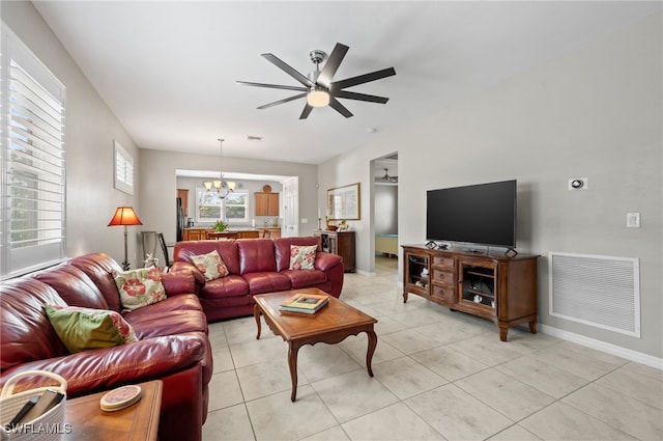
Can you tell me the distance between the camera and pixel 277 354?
2.53 m

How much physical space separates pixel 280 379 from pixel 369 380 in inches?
26.1

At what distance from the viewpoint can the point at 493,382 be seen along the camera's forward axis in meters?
2.10

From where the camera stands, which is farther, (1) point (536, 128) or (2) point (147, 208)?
(2) point (147, 208)

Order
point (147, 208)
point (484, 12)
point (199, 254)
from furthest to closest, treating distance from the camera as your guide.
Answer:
point (147, 208) → point (199, 254) → point (484, 12)

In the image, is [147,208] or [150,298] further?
[147,208]

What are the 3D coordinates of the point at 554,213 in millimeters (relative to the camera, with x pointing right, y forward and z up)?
(2224, 2875, 72)

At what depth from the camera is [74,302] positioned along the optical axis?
69.1 inches

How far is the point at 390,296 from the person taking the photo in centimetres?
438

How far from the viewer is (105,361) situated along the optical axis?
1.15 m

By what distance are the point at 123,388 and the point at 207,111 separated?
3.89 metres

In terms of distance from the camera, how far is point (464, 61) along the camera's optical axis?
2855 millimetres

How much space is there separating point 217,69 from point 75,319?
8.51ft

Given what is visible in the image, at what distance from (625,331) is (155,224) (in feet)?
24.2

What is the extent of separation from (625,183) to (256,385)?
3.38 meters

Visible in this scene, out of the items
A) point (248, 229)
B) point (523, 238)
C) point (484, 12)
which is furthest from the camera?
point (248, 229)

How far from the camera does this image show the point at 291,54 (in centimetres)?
270

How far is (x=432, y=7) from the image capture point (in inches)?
83.7

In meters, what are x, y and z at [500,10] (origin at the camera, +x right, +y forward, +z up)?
(1.27, 2.17, 1.57)

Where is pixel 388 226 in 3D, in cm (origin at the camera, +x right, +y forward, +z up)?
(189, 948, -20)

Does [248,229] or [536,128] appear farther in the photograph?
[248,229]

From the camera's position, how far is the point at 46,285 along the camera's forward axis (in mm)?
1604

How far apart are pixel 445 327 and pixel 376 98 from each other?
2.53 meters
